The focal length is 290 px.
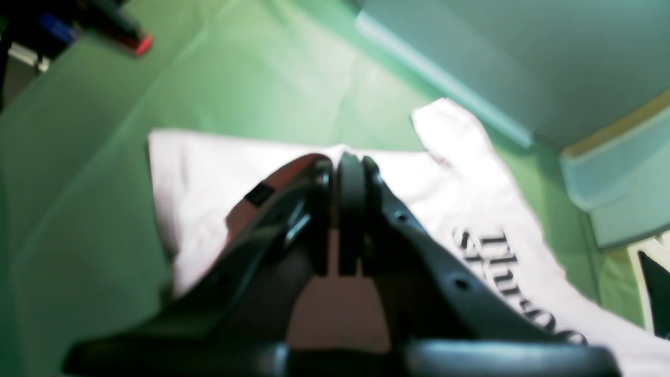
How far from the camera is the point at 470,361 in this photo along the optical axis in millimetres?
39

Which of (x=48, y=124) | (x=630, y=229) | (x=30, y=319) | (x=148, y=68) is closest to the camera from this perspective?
(x=30, y=319)

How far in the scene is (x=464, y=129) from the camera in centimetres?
59.9

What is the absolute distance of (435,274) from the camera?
0.208ft

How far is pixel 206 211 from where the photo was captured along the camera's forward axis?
1.009 feet

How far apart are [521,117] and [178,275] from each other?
81.2cm

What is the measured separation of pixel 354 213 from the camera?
0.100m

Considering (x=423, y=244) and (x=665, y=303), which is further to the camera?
(x=665, y=303)

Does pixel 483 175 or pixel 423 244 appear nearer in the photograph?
pixel 423 244

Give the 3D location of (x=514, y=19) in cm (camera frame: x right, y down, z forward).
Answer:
(35.4, -35.0, 57.3)

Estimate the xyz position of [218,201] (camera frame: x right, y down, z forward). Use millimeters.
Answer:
(-137, 12, 317)

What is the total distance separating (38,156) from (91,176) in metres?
0.049

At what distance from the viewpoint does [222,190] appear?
0.324 m

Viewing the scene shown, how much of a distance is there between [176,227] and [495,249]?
46.5cm

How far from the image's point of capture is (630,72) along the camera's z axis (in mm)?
583

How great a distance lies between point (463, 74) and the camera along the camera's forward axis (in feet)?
2.253

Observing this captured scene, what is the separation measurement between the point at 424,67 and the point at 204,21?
1.534 feet

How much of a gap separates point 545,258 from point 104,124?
68.9 cm

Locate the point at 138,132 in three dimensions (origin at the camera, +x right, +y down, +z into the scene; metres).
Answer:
(-0.227, -0.067, 0.318)

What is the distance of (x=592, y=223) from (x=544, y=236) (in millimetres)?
214

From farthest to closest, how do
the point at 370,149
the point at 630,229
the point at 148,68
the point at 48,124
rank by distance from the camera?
the point at 630,229 > the point at 370,149 > the point at 148,68 > the point at 48,124

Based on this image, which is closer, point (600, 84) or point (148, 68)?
point (148, 68)

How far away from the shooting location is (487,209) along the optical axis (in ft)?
1.673
